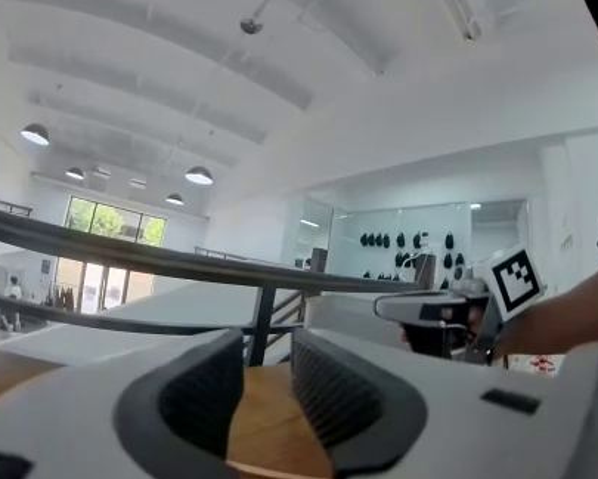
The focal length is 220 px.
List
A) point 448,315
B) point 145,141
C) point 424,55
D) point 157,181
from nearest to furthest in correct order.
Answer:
1. point 448,315
2. point 424,55
3. point 145,141
4. point 157,181

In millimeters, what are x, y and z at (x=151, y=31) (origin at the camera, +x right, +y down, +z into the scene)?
(-1855, -2747, 1810)

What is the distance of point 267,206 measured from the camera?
14.634 feet

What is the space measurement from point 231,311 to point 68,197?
6654mm

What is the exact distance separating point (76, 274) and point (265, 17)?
8201 millimetres

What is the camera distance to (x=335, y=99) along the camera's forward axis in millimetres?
3071

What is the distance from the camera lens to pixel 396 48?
6.904ft

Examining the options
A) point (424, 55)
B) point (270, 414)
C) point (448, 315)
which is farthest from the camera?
point (424, 55)

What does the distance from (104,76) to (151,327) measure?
15.499 ft

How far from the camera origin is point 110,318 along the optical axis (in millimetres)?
479

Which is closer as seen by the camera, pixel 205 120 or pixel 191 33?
pixel 191 33

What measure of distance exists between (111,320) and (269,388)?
0.468m

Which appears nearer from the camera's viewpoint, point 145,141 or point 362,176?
point 362,176

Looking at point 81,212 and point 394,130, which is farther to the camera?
point 81,212

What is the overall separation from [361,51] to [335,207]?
314.5 centimetres

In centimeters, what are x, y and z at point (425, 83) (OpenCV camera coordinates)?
(146.0, -166.7, 200.5)

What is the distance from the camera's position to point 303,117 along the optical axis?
143.76 inches

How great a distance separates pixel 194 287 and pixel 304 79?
330.1 centimetres

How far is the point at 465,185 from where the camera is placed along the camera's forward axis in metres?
2.938

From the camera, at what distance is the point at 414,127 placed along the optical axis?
210.9 cm

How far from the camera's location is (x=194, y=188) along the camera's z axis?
5905 mm

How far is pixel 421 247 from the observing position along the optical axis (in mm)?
3782

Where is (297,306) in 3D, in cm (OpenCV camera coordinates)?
(-0.8, 87.7, 287.0)
